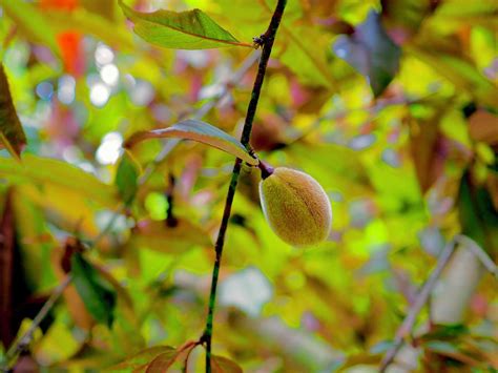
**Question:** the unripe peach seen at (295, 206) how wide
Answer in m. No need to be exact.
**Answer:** 0.03 m

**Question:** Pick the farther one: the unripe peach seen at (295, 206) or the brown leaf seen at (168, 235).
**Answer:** The brown leaf

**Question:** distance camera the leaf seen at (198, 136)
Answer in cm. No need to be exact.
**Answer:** 45 cm

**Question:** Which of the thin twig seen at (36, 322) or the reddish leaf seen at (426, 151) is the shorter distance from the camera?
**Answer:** The thin twig

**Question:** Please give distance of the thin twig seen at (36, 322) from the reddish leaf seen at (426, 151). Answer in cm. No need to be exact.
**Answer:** 32 cm

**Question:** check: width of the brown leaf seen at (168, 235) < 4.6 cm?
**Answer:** Yes

